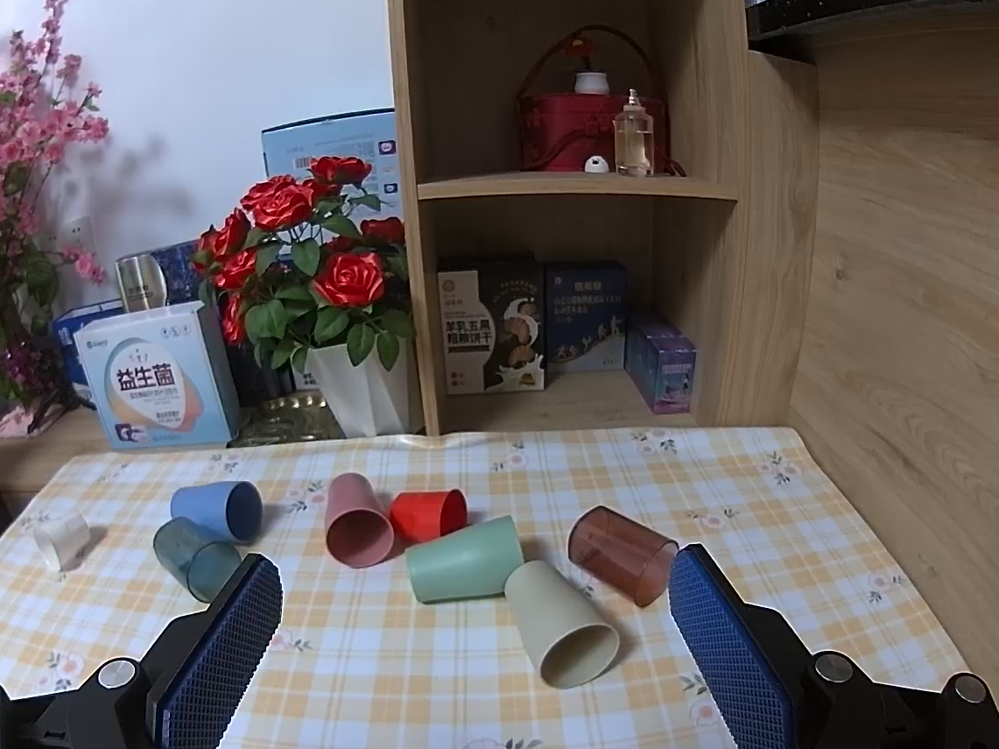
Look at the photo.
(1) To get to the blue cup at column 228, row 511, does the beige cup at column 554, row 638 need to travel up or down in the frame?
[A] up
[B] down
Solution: [A]
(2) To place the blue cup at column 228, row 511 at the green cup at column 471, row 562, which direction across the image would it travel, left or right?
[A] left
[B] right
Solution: [B]
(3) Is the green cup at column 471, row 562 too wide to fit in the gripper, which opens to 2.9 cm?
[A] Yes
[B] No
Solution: [A]
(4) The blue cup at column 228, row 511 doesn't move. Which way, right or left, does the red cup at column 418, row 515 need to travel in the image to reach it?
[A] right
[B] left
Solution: [B]
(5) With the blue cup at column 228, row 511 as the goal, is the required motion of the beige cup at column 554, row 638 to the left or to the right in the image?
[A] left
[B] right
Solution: [A]
